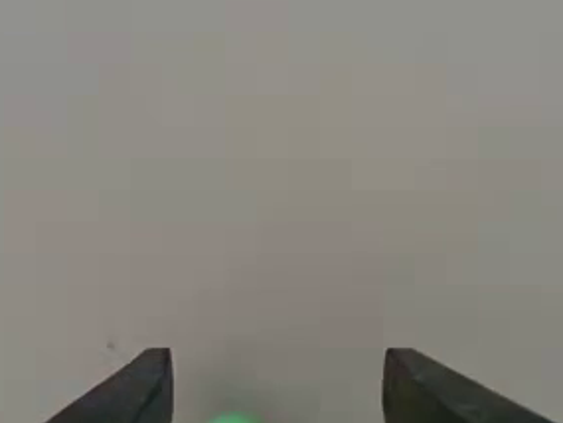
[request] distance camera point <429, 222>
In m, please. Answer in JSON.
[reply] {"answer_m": 0.150}
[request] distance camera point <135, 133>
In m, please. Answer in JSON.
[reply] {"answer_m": 0.149}
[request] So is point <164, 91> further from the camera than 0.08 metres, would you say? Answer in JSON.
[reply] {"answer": true}
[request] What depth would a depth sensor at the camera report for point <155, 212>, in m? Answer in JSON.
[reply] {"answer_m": 0.147}
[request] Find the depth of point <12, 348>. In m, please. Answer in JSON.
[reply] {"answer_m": 0.141}
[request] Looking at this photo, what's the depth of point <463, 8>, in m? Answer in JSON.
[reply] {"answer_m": 0.156}
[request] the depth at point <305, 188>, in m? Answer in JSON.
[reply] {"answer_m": 0.149}
